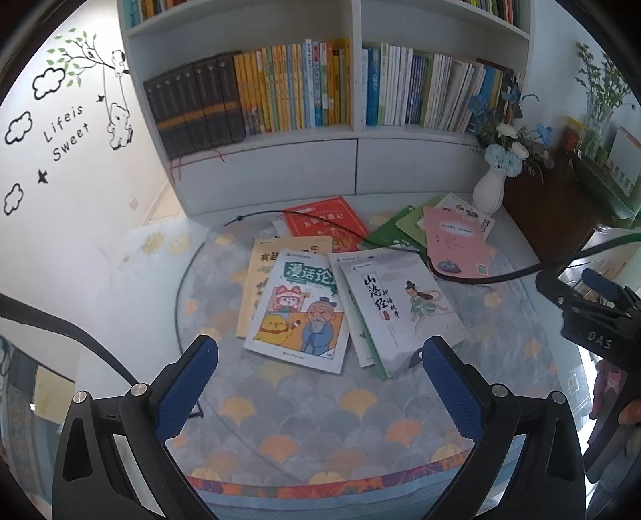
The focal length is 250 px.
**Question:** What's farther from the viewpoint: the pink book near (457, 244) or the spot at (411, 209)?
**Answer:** The spot at (411, 209).

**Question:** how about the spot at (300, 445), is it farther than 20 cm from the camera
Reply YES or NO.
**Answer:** YES.

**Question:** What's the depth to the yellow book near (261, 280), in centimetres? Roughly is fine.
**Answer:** About 51 cm.

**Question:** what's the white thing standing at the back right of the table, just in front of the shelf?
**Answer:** It's a white vase holding blue and white flowers.

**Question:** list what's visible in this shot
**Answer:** A table with scattered books, a filled white bookshelf, flowers in a vase, wall drawings, cables, black gripper jaws with blue pads, and part of another gripper with a hand.

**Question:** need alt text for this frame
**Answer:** Wide-angle gripper view of colorful children's books spread on a scallop-patterned table in front of a white bookshelf.

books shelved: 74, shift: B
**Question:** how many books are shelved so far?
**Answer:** 74 books

